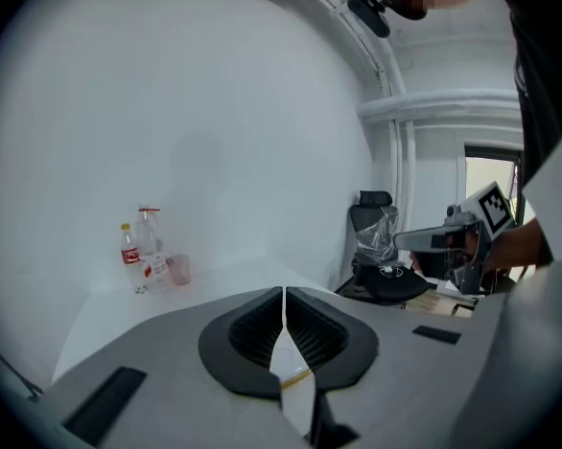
Question: How far away does pixel (247, 211) sit from the point where this was shot in cm?
Answer: 65.8

Question: Estimate depth: pixel (182, 160). Give it in cm.
Answer: 44.2

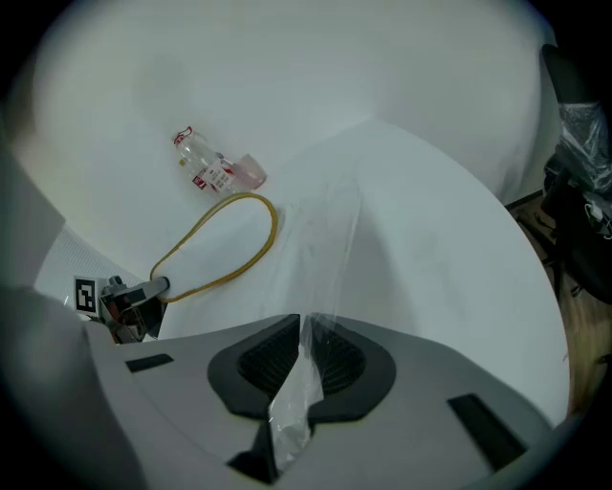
Question: How far away does pixel (177, 173) sit from the point where this was shot in cm?
Answer: 41.6

Question: Estimate depth: pixel (418, 270). Give it in cm.
Answer: 10.3

